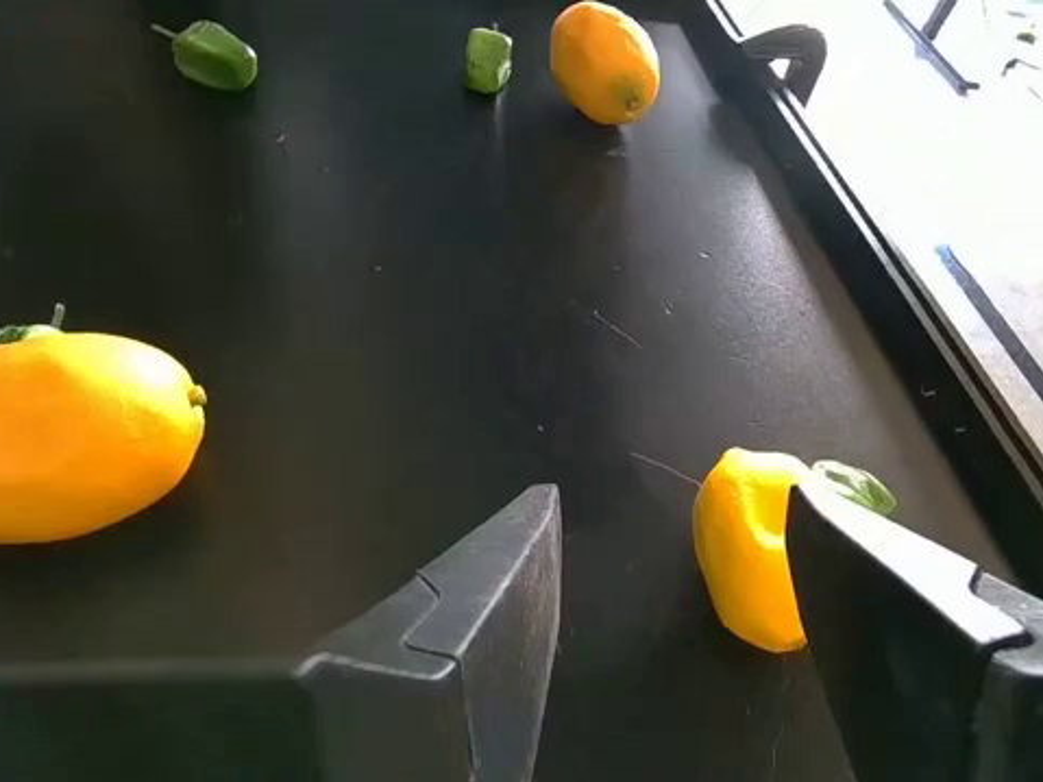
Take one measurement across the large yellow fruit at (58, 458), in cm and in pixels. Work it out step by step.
Actual size ≈ 5.8 cm
Edge pixels: (58, 330), (58, 539)
Size in pixels = 539 - 330 = 209 px
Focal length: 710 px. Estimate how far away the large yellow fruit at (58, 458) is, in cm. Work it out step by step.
Depth = focal length * actual size / size in pixels = 710 * 5.8 / 209 = 19.7 cm
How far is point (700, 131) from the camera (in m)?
0.454
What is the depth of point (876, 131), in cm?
243.3
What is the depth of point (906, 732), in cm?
7.2
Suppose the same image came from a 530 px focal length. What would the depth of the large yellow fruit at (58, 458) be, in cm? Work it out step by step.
Depth = focal length * actual size / size in pixels = 530 * 5.8 / 209 = 14.7 cm
